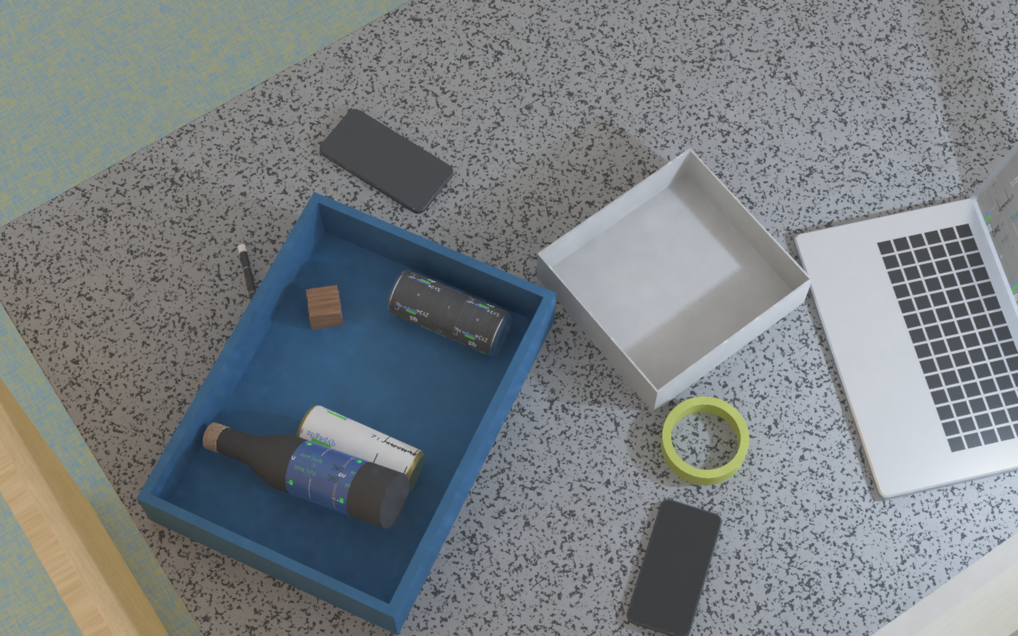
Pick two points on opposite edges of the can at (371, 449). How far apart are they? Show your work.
True span ≈ 13.9 cm
Endpoints: (305, 416), (419, 473)
Span in the image = √((419 − 305)² + (473 − 416)²) = 127 px
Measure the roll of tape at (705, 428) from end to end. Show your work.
True span ≈ 9.9 cm
Endpoints: (705, 397), (705, 484)
Span in the image = 484 − 397 = 87 px
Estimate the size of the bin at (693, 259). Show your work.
True span ≈ 23.6 cm
Endpoints: (589, 337), (753, 216)
Span in the image = √((753 − 589)² + (337 − 216)²) = 204 px
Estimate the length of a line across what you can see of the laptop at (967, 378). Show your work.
True span ≈ 32.8 cm
Endpoints: (911, 209), (999, 473)
Span in the image = √((999 − 911)² + (473 − 209)²) = 278 px
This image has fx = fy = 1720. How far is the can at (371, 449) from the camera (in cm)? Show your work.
Distance from the camera = focal length × true span ÷ span in the image = 1720 × 13.9 ÷ 127 = 188.3 cm
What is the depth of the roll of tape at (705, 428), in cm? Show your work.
Distance from the camera = focal length × true span ÷ span in the image = 1720 × 9.9 ÷ 87 = 195.7 cm
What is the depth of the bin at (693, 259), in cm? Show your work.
Distance from the camera = focal length × true span ÷ span in the image = 1720 × 23.6 ÷ 204 = 199.0 cm
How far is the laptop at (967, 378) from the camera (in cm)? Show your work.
Distance from the camera = focal length × true span ÷ span in the image = 1720 × 32.8 ÷ 278 = 202.9 cm
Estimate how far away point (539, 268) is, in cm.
195.0
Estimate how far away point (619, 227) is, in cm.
200.2
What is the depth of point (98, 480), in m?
2.801
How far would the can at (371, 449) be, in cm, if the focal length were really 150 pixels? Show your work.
Distance from the camera = focal length × true span ÷ span in the image = 150 × 13.9 ÷ 127 = 16.4 cm
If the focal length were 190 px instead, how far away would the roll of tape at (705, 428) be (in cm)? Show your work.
Distance from the camera = focal length × true span ÷ span in the image = 190 × 9.9 ÷ 87 = 21.6 cm
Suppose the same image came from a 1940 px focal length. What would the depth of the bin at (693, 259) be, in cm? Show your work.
Distance from the camera = focal length × true span ÷ span in the image = 1940 × 23.6 ÷ 204 = 224.4 cm
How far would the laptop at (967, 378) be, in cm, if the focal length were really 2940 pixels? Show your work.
Distance from the camera = focal length × true span ÷ span in the image = 2940 × 32.8 ÷ 278 = 346.9 cm
